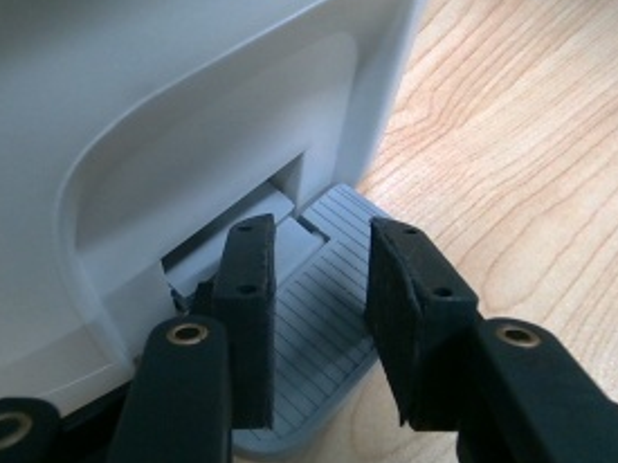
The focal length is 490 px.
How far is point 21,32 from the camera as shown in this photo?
0.135 ft

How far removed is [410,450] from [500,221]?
0.234 ft

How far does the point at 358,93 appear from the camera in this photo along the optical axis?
0.09m

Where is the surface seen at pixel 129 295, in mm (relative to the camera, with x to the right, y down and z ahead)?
(-29, 10, 75)

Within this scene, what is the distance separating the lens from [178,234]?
7.7cm

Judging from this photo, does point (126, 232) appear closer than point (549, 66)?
Yes

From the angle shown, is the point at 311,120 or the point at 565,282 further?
the point at 565,282

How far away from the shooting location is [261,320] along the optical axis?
2.89 inches

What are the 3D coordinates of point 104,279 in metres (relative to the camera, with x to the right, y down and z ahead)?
(-0.029, 0.007, 0.067)

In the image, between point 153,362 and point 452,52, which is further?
point 452,52

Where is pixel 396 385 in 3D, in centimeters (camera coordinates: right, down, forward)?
(1.5, 2.6, 8.3)

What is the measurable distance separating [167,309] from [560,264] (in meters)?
0.11

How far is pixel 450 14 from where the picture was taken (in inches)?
8.18

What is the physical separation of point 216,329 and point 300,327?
0.102 ft

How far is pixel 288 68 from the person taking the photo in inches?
2.56

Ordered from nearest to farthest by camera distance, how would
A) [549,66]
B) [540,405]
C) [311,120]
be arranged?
[540,405], [311,120], [549,66]

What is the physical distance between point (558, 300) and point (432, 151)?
0.189ft

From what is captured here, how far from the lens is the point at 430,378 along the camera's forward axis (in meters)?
0.08

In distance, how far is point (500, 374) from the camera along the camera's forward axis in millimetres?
62

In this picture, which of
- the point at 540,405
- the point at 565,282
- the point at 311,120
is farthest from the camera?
the point at 565,282

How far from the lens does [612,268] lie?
0.14 m

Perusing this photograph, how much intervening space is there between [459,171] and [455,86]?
1.67 inches
